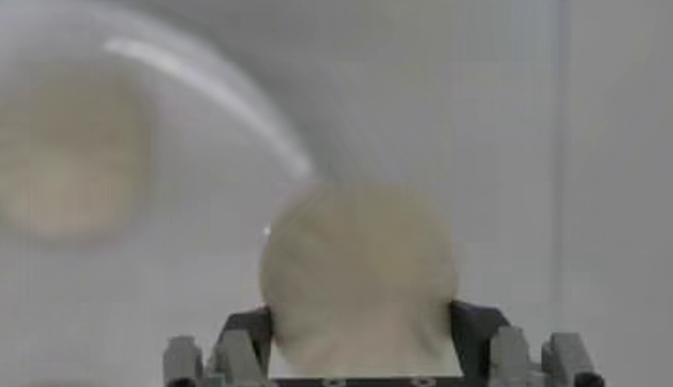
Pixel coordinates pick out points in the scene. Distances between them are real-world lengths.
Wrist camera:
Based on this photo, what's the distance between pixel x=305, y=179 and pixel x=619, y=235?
Approximately 193 millimeters.
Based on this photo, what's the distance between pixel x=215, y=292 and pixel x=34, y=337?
Approximately 98 millimeters.
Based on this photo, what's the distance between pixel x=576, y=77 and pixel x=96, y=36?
Approximately 301 millimeters.
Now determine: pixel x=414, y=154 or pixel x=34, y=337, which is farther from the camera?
Pixel x=414, y=154.
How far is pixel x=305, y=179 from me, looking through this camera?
Approximately 397 millimeters.
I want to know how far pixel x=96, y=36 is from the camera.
Approximately 350 millimeters.
